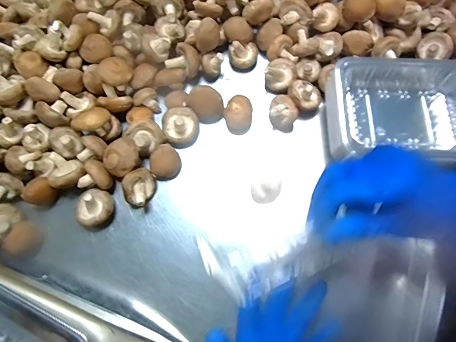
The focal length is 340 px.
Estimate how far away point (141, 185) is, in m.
0.423
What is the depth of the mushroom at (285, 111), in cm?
48.2
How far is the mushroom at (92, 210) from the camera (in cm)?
43.3
